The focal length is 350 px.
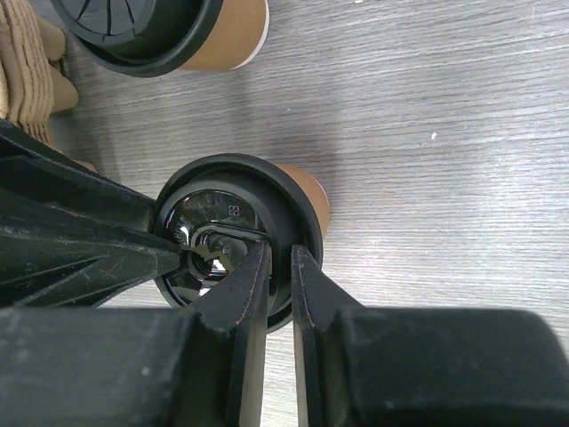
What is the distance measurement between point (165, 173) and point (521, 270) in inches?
10.06

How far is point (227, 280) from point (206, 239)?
59 millimetres

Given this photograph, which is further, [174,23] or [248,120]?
[248,120]

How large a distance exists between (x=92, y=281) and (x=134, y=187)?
0.165m

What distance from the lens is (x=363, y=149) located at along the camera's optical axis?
8.77 inches

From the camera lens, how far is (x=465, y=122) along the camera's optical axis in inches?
7.91

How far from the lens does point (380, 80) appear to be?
0.210m

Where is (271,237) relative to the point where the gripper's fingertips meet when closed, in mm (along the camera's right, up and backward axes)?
(-3, 8, 8)

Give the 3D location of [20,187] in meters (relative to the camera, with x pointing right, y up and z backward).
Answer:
(-0.105, 0.010, -0.136)

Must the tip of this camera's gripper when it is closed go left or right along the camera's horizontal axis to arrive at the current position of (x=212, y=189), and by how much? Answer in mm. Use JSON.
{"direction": "left", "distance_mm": 28}

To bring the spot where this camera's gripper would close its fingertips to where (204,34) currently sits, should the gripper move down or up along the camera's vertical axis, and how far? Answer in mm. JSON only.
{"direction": "up", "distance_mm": 95}

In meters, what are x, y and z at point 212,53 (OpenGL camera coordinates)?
(-0.037, 0.081, -0.177)

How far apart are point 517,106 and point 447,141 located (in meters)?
0.039

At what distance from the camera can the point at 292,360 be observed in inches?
10.85

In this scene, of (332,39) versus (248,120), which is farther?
(248,120)

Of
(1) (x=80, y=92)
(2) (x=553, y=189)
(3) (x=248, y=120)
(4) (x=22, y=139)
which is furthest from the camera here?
(1) (x=80, y=92)

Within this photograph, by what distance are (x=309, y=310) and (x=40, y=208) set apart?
0.316 feet

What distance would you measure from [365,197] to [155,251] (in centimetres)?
13.8

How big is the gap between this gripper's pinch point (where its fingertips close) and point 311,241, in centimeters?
1.5

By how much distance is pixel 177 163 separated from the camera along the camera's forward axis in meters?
0.269

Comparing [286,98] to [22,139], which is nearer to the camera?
[22,139]

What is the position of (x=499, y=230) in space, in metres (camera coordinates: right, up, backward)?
(0.129, -0.011, -0.208)

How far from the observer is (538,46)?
0.182 meters

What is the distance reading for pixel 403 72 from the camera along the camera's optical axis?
8.09 inches

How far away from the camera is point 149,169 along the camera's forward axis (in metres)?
0.279

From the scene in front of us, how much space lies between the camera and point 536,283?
20.8 centimetres

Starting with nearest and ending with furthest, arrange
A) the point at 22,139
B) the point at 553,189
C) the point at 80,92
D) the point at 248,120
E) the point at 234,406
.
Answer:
the point at 234,406 → the point at 22,139 → the point at 553,189 → the point at 248,120 → the point at 80,92
